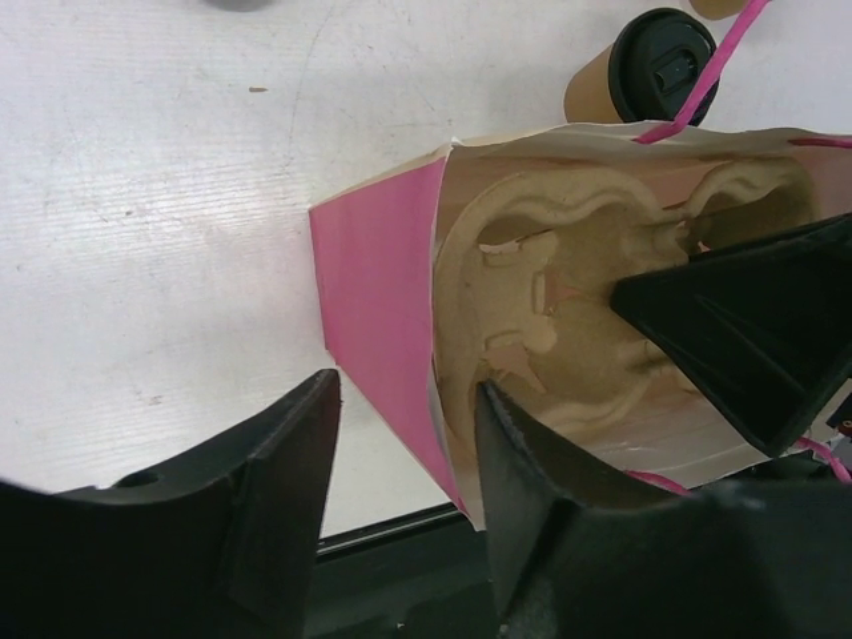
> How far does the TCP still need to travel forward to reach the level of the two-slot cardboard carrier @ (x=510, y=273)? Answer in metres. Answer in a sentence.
The remaining forward travel before the fingers are even with the two-slot cardboard carrier @ (x=510, y=273) is 0.085 metres.
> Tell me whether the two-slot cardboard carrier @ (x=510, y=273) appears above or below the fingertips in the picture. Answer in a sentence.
In the picture, the two-slot cardboard carrier @ (x=510, y=273) is above the fingertips.
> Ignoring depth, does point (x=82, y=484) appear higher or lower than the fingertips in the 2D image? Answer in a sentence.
In the 2D image, point (x=82, y=484) appears lower than the fingertips.
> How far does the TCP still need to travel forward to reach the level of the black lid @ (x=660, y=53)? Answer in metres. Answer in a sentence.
The remaining forward travel before the fingers are even with the black lid @ (x=660, y=53) is 0.289 metres.
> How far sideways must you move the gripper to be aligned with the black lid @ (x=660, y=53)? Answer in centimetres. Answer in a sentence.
Measured sideways from the fingers, the position of the black lid @ (x=660, y=53) is 16.3 centimetres to the right.
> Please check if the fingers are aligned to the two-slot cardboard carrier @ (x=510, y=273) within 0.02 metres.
No
